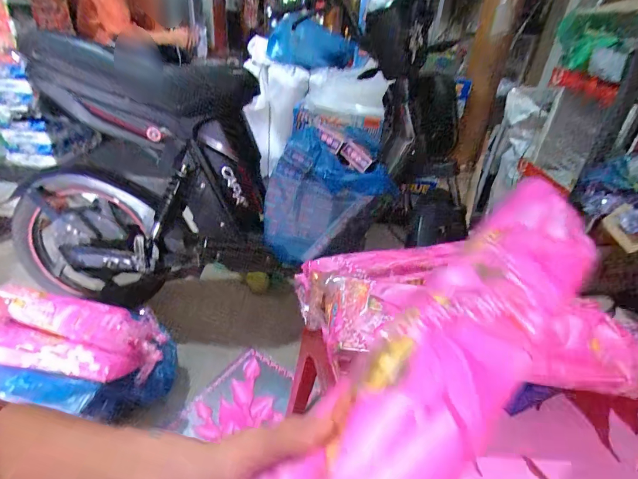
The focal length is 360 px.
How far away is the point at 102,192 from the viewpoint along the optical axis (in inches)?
40.66

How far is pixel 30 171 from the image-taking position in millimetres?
1877

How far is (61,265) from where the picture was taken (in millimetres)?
1141

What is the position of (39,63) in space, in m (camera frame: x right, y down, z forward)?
(-0.677, -0.427, 0.862)

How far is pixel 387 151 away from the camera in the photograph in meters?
1.305

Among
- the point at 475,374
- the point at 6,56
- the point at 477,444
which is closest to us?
the point at 477,444

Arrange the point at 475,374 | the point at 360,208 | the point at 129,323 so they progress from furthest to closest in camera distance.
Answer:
1. the point at 360,208
2. the point at 129,323
3. the point at 475,374

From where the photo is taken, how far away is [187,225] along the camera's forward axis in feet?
3.504

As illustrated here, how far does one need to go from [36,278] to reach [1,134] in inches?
45.73

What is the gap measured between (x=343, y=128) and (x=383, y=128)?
0.492ft

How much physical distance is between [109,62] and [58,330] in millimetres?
640

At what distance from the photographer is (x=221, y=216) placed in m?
1.035

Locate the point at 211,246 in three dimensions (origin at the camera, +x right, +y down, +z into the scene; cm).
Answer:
(-32.6, 2.2, 107.8)

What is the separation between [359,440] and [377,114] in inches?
48.02

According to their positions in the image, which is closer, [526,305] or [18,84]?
[526,305]

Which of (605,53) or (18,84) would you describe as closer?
(605,53)

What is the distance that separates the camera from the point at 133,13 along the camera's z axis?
79.40 inches

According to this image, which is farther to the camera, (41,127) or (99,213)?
(41,127)

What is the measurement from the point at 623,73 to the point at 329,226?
96.4cm

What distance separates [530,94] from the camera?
1.440 meters

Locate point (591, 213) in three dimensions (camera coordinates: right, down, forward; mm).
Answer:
(662, -63, 865)

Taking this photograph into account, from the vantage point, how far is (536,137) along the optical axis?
59.69 inches

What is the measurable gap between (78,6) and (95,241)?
5.329 ft
